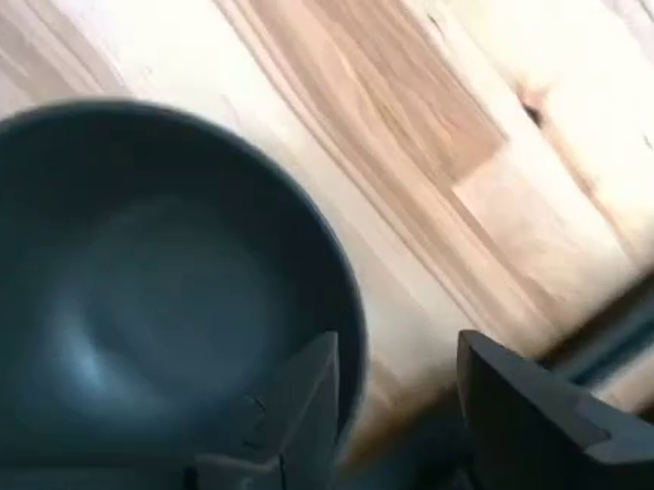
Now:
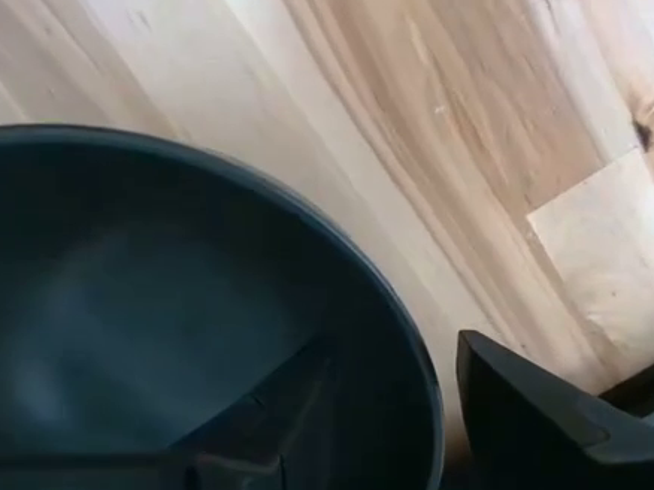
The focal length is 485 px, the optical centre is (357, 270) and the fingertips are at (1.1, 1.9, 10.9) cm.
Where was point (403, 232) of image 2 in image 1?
[355, 211]
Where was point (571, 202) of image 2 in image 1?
[486, 174]
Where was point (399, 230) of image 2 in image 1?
[351, 210]
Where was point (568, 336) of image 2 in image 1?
[510, 293]
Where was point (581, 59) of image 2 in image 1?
[471, 64]
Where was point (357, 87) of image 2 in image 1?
[303, 99]
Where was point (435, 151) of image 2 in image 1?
[370, 143]
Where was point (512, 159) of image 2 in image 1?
[432, 144]
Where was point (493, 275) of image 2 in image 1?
[435, 242]
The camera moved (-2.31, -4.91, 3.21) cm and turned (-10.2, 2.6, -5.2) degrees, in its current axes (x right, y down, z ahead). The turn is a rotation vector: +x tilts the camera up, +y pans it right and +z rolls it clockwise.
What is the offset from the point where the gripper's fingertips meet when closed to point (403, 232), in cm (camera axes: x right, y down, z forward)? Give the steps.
Match in image 1: (355, 211)
Lens distortion: small
Without the rotation = (355, 211) rotated by (10.2, -2.6, 5.2) degrees = (342, 120)
Parallax in y = 120 - 232 = -112 px
Pixels from centre = 120 - 270 = -150 px
Depth = (focal length * move down - pixels from centre * move ahead) / parallax = (485 * (-4.91) - (-150) * 3.21) / (-112) = (-2381.35 - (-481.5)) / (-112) = -1899.85 / (-112) = 17.0 cm
Right of the camera = (x - centre x) * depth / focal length = (403 - 357) * 17.0 / 485 = 1.6 cm
Down from the camera = (y - centre y) * depth / focal length = (232 - 270) * 17.0 / 485 = -1.3 cm
From the fingertips = (right, down, depth) - fingertips = (1.6, -1.3, 17.0) - (1.1, 1.9, 10.9) = (0.5, -3.2, 6.1) cm
Between the fingers? no
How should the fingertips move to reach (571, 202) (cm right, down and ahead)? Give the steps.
Match in image 1: (486, 174)
Lens distortion: small
Without the rotation = (486, 174) rotated by (10.2, -2.6, 5.2) degrees = (481, 94)
Parallax in y = 94 - 202 = -108 px
Pixels from centre = 94 - 270 = -176 px
Depth = (focal length * move down - pixels from centre * move ahead) / parallax = (485 * (-4.91) - (-176) * 3.21) / (-108) = (-2381.35 - (-564.96)) / (-108) = -1816.39 / (-108) = 16.8 cm
Right of the camera = (x - centre x) * depth / focal length = (571 - 357) * 16.8 / 485 = 7.4 cm
Down from the camera = (y - centre y) * depth / focal length = (202 - 270) * 16.8 / 485 = -2.4 cm
From the fingertips = (right, down, depth) - fingertips = (7.4, -2.4, 16.8) - (1.1, 1.9, 10.9) = (6.3, -4.3, 5.9) cm
Between the fingers? no
